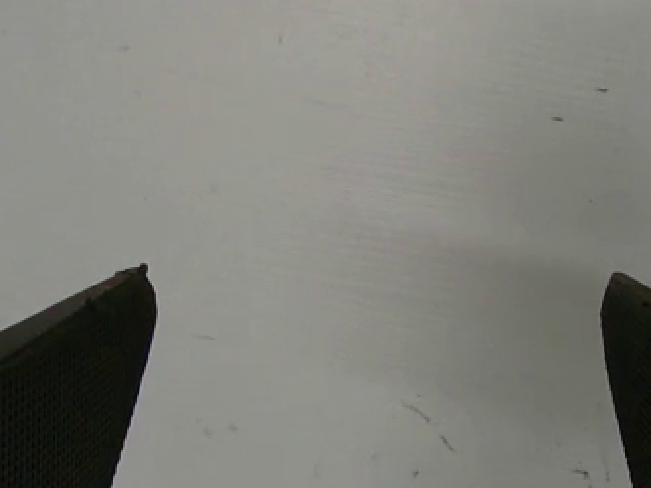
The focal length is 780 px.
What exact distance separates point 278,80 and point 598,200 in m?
0.153

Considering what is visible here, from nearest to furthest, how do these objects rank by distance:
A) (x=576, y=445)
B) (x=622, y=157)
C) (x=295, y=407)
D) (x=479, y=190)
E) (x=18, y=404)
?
(x=18, y=404) < (x=622, y=157) < (x=479, y=190) < (x=576, y=445) < (x=295, y=407)

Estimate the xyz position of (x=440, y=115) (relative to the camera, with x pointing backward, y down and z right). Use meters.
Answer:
(-0.336, -0.057, 0.051)

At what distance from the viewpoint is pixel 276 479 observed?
0.430m

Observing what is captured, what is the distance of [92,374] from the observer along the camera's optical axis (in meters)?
0.126

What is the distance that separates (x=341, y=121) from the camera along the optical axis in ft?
1.153

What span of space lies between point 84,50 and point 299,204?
0.127 m

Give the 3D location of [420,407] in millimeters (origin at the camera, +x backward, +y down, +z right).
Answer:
(-388, 82, 48)

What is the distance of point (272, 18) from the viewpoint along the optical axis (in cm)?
34.5

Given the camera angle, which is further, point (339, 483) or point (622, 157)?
point (339, 483)

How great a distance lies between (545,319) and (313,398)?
0.417 ft

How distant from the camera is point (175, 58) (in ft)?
1.202

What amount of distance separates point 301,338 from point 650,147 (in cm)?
19.1

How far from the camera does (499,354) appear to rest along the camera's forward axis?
365 millimetres

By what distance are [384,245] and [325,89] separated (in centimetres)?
7.8

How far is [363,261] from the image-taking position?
0.371 metres

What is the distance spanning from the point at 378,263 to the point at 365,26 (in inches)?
4.34

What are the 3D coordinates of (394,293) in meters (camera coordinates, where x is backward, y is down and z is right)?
(-0.372, 0.023, 0.034)

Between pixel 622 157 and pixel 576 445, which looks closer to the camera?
pixel 622 157

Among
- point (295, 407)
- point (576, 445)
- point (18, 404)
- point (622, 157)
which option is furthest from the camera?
point (295, 407)

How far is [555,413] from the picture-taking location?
0.367 metres

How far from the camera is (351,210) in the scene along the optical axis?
36.4cm

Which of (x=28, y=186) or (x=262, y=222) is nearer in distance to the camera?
(x=262, y=222)
